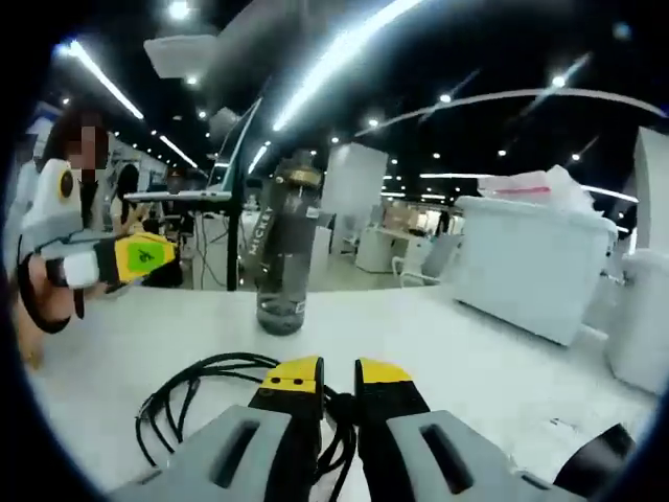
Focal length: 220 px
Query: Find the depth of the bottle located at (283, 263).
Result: 25.4 centimeters
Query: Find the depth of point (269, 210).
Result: 23.1 centimeters
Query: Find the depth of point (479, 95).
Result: 187.6 centimeters
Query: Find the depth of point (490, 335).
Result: 34.7 centimeters
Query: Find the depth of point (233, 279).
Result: 68.4 centimeters
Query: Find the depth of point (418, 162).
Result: 501.7 centimeters
